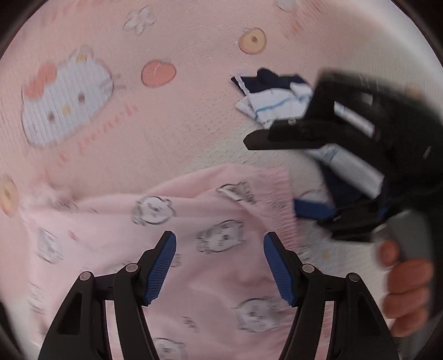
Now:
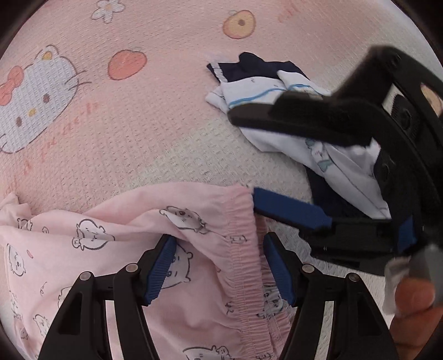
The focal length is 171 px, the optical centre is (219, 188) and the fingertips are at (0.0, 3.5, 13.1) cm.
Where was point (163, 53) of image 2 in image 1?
[190, 66]
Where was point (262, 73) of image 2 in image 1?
[278, 85]
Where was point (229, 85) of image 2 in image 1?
[254, 96]
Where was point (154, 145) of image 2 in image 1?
[199, 141]
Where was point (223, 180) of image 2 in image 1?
[260, 165]
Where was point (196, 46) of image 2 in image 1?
[218, 61]
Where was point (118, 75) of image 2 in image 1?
[151, 83]
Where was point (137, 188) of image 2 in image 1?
[190, 172]
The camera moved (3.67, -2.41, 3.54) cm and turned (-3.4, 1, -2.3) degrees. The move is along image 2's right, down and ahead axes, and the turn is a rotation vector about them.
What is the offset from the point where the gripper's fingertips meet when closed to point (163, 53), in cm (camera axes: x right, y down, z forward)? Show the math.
Match in image 1: (190, 66)
Lens distortion: too large to triangulate
Depth ≈ 17.2 cm
Right of the camera ≈ -7.8 cm
Down from the camera ≈ -18.6 cm
Offset = (right, down, depth) - fingertips = (-7.8, -18.6, 17.2) - (0.0, 3.5, 13.1) = (-7.8, -22.1, 4.1) cm
Between the fingers? no
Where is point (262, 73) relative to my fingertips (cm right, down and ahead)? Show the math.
Match in image 1: (278, 85)
Lens distortion: too large to triangulate
Depth ≈ 16.6 cm
Right of the camera ≈ 5.0 cm
Down from the camera ≈ -13.7 cm
Offset = (right, down, depth) - fingertips = (5.0, -13.7, 16.6) - (0.0, 3.5, 13.1) = (5.0, -17.2, 3.5) cm
Between the fingers? no
